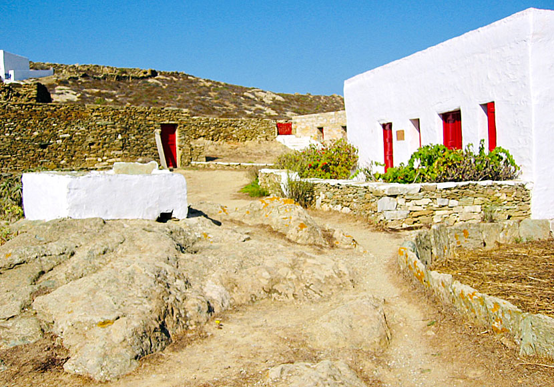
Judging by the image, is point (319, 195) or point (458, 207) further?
point (319, 195)

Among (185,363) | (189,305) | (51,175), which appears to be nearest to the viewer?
(185,363)

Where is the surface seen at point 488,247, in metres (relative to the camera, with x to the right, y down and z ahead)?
(3.28, 0.83, 7.40)

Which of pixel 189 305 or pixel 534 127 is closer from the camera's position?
pixel 189 305

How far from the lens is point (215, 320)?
445cm

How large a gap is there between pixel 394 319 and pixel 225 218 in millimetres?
4291

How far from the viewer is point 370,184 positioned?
9836mm

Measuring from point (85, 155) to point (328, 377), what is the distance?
18916 millimetres

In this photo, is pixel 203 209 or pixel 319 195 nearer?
pixel 203 209

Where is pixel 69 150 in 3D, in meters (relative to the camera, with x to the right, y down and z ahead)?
(-8.54, -1.77, 19.62)

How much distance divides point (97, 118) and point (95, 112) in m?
0.27

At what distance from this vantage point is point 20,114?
18734 millimetres

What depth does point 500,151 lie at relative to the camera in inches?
368

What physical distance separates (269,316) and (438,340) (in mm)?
1548

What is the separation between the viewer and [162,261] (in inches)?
197

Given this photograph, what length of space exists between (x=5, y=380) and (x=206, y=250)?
282cm

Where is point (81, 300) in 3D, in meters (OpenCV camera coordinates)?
(-1.68, 0.92, 4.11)

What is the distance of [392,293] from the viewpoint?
5520 millimetres

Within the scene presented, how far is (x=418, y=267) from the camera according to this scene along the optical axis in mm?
5543

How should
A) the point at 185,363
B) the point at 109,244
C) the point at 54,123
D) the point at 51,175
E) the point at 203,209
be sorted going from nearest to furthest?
the point at 185,363 < the point at 109,244 < the point at 51,175 < the point at 203,209 < the point at 54,123

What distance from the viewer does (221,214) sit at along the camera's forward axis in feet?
27.9

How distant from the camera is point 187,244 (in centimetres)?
602

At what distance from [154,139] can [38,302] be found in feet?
58.7
